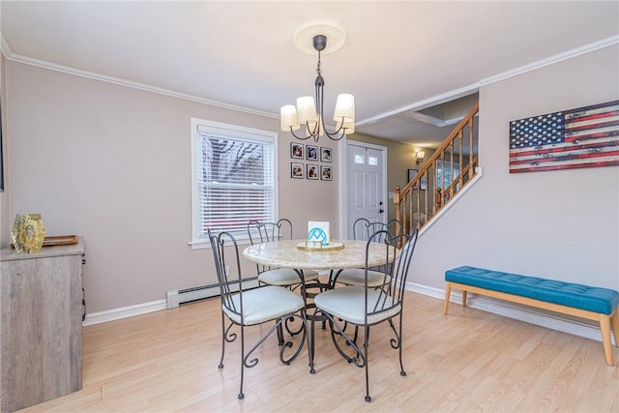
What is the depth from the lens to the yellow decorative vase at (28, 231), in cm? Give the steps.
Edges: (28, 213), (28, 253)
Physical size parallel to the image plane: about 23.7 cm
Size in pixels = 253 - 213 = 40 px
Focal length: about 280 px
Depth = focal length * physical size / size in pixels = 280 * 23.7 / 40 = 165.9 cm
